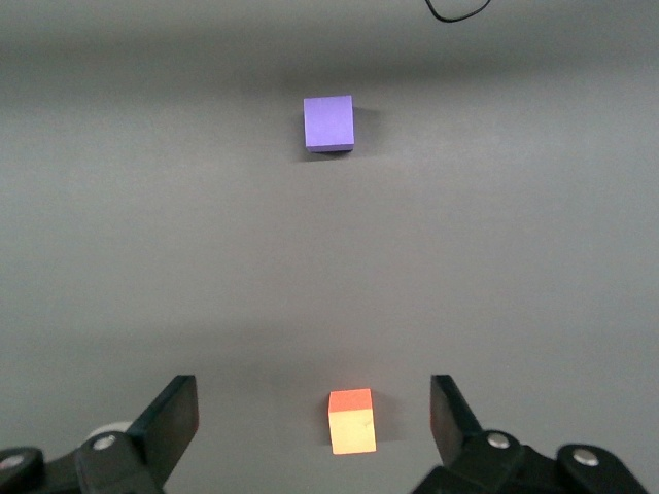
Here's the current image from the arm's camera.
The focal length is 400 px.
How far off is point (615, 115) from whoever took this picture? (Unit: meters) 0.543 m or so.
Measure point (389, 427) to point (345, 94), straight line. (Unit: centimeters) roughly 49.4 cm
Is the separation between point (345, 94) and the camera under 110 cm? Yes
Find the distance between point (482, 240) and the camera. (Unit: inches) About 22.3 in from the camera.
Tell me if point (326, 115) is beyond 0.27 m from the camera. Yes
